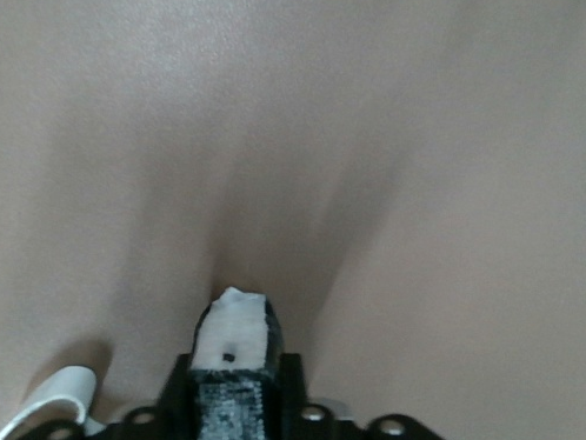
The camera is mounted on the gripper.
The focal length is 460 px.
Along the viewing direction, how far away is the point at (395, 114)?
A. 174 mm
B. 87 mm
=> A. 174 mm
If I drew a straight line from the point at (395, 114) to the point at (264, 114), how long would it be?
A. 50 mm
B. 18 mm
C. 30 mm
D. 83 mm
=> A. 50 mm
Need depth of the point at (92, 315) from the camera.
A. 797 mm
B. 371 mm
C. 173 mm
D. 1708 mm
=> C. 173 mm
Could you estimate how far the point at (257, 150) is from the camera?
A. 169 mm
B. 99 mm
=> A. 169 mm
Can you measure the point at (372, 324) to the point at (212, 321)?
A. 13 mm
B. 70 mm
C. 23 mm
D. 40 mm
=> B. 70 mm
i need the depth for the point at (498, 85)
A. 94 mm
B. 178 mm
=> B. 178 mm
